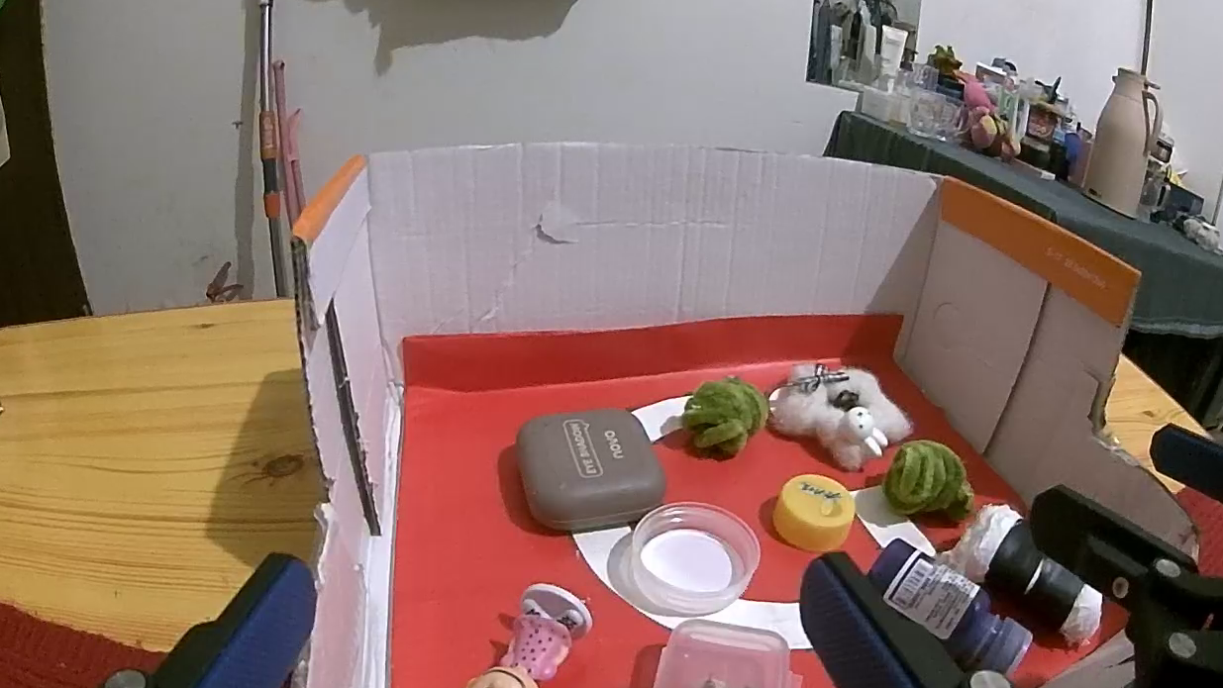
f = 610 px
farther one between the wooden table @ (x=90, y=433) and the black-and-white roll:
The wooden table.
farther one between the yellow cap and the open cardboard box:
The open cardboard box.
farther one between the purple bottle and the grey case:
The grey case.
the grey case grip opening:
5 centimetres.
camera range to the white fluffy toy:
24 centimetres.
